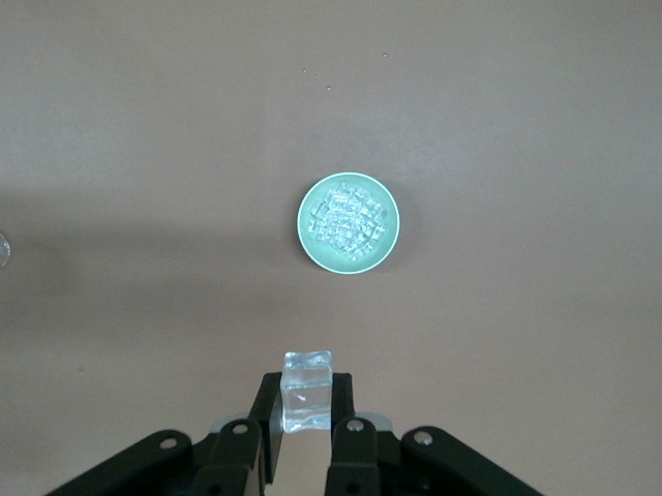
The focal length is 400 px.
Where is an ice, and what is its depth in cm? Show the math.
Location: (306, 379)
Edge pixels: (305, 353), (308, 427)
Size in pixels = sqrt((308 - 305)^2 + (427 - 353)^2) = 74 px
Physical size: about 2.6 cm
Distance = focal length * physical size / size in pixels = 400 * 2.6 / 74 = 14.1 cm
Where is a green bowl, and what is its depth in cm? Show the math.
Location: (332, 260)
Edge pixels: (297, 223), (398, 223)
Size in pixels = 398 - 297 = 101 px
Physical size: about 13.6 cm
Distance = focal length * physical size / size in pixels = 400 * 13.6 / 101 = 53.9 cm
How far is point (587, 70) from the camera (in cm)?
54.9
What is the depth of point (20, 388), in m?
0.612
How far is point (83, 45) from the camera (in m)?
0.535
